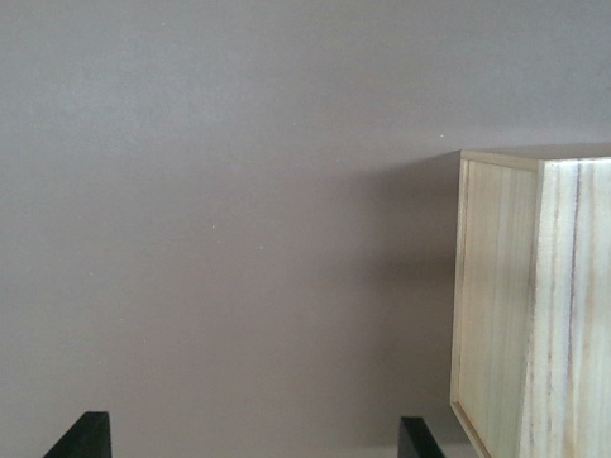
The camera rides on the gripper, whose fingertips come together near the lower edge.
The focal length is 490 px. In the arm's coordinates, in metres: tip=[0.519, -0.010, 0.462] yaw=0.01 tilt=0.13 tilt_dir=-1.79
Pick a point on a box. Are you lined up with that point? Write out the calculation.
Box: pixel (586, 329)
Going straight down, the gripper lands at: (288, 229)
Gap right in the picture ≈ 0.267 m
Gap up in the picture ≈ -0.060 m
Picture right, in the arm's axes = (cos(yaw), sin(yaw)) = (cos(0.01), sin(0.01)) = (1.000, 0.010)
Picture up, in the arm's axes = (-sin(yaw), cos(yaw)) = (-0.010, 1.000)
Move = gap right × picture right + gap up × picture up = 0.267 × (1.000, 0.010) + (-0.060) × (-0.010, 1.000) = (0.268, -0.057) m
Target = tip + move = (0.519, -0.010) + (0.268, -0.057) = (0.787, -0.067) m
Length of the move = √(0.268² + (-0.057)²) = 0.274 m
Lined up (within 0.02 m)? 0.274 ≥ 0.02, so no
